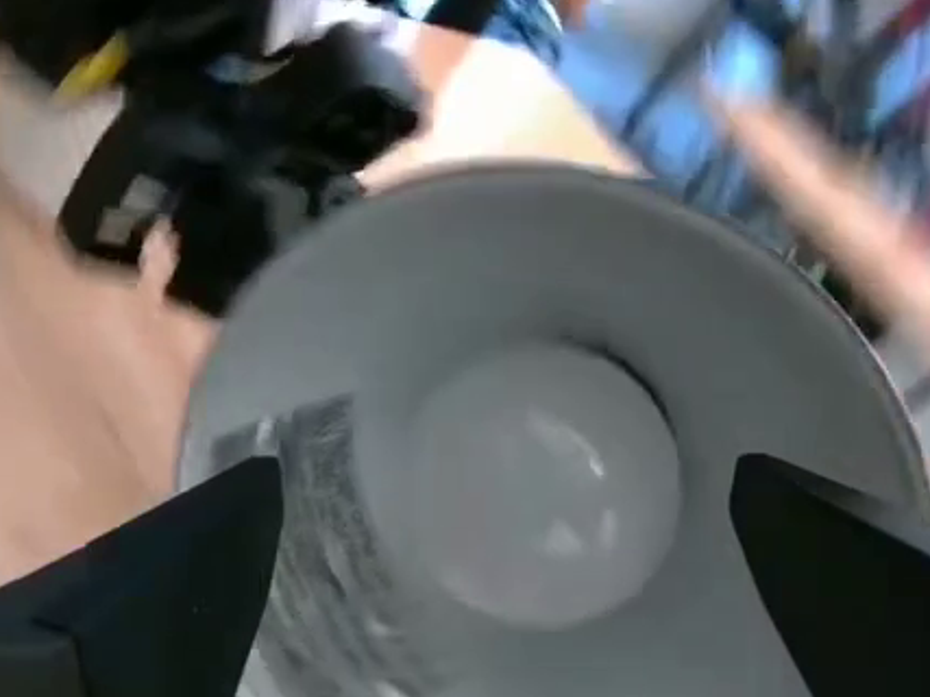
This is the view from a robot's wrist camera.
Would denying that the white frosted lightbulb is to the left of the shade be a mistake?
no
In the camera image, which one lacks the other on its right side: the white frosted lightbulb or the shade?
the white frosted lightbulb
